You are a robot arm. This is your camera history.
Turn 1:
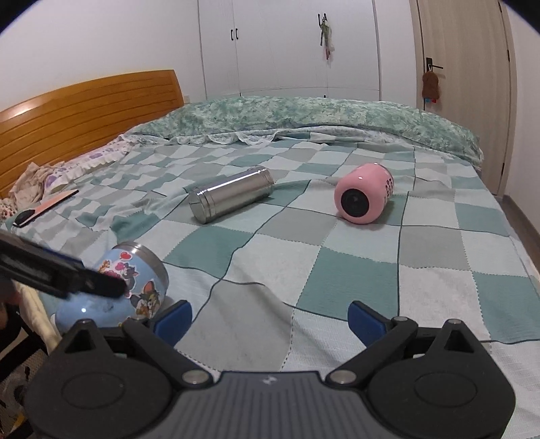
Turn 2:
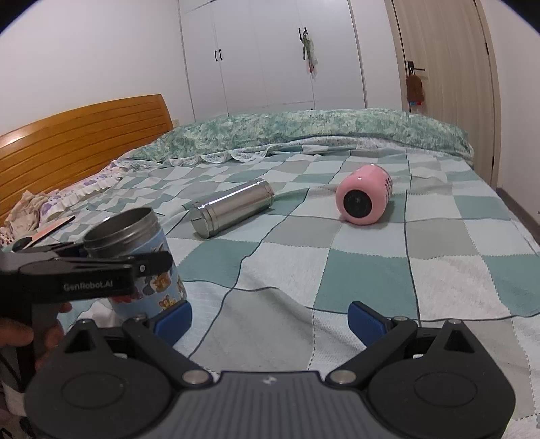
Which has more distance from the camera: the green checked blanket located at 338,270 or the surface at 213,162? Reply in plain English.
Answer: Checking the surface at 213,162 against the green checked blanket located at 338,270, the farther from the camera turns out to be the surface at 213,162.
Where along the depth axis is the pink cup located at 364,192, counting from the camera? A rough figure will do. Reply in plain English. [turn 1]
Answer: Measured from the camera, the pink cup located at 364,192 is 13in away.
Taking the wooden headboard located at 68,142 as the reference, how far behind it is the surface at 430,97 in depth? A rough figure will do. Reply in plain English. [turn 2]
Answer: The surface at 430,97 is more remote from the camera than the wooden headboard located at 68,142 by 13in.
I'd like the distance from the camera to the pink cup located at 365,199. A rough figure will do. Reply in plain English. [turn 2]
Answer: The pink cup located at 365,199 sits 14in from the camera.
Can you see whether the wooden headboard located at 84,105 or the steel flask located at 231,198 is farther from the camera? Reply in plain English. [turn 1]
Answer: Between the wooden headboard located at 84,105 and the steel flask located at 231,198, the one lying at greater depth is the wooden headboard.
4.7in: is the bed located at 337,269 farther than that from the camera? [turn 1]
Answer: Yes.
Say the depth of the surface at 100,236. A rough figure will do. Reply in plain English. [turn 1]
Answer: The distance between the lens and the surface at 100,236 is 15in.
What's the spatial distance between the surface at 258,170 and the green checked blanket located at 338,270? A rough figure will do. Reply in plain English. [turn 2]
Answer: The distance of the surface at 258,170 from the green checked blanket located at 338,270 is about 21in.
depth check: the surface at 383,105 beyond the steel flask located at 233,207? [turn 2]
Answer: Yes.
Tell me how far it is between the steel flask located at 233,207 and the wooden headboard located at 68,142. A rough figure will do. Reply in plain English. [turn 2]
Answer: Straight-line distance, the steel flask located at 233,207 to the wooden headboard located at 68,142: 60in.
